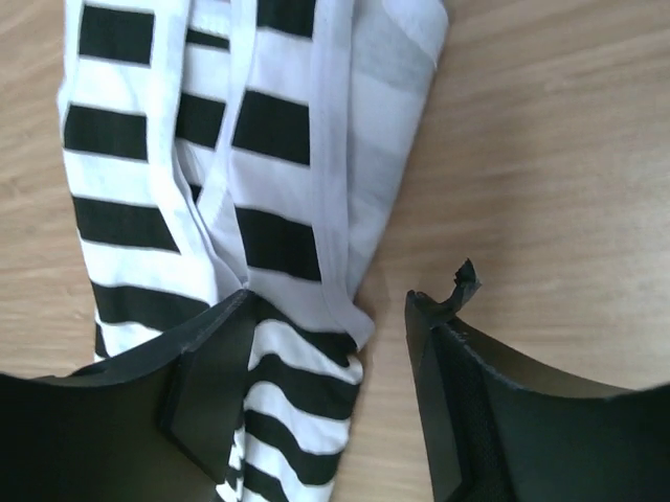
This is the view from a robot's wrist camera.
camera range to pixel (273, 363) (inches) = 6.9
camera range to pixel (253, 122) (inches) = 5.3
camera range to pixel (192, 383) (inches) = 3.2
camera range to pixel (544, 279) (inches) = 5.3
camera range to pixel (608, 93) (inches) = 4.5
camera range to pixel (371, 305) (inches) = 6.4
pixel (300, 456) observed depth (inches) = 7.1
